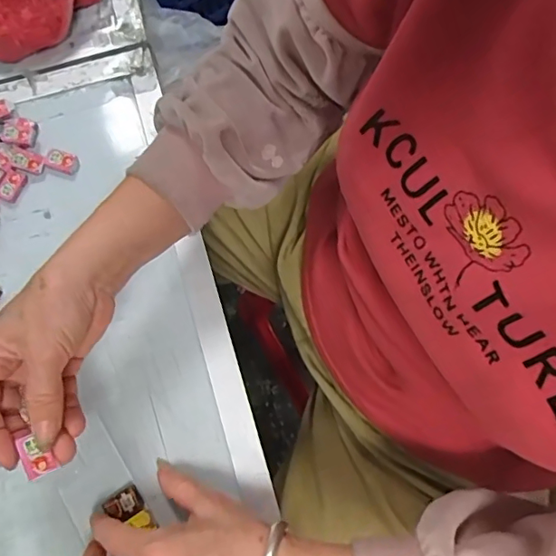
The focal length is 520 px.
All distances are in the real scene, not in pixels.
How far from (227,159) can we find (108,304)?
124 mm

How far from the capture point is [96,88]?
467 mm

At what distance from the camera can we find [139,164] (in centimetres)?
34.3

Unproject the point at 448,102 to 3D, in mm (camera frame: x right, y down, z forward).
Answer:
(73, -76, 229)

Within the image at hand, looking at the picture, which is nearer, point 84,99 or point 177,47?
point 84,99

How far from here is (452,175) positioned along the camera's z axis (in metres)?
0.24

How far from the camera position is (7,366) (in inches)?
12.21

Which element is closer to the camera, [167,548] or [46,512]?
[167,548]

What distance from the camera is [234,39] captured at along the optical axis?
14.10 inches

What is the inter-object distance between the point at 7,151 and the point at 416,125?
1.180 feet

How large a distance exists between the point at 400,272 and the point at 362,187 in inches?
1.96

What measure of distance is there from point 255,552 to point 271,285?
11.14 inches

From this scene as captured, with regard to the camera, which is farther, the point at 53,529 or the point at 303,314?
the point at 303,314

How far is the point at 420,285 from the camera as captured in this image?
0.902 ft

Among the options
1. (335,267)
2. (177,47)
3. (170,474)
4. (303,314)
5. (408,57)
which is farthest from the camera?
(177,47)

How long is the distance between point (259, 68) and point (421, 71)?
0.479 ft

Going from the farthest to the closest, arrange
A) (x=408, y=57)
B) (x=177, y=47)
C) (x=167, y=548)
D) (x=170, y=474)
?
(x=177, y=47), (x=170, y=474), (x=167, y=548), (x=408, y=57)

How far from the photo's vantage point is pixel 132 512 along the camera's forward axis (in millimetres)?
373

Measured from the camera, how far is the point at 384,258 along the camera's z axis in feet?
0.95

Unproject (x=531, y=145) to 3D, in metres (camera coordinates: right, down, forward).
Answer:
(0.098, -0.052, 0.209)

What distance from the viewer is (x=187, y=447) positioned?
0.39 metres

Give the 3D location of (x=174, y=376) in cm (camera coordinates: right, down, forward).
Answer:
(-8.3, 7.7, 40.7)

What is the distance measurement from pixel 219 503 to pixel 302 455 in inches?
6.78
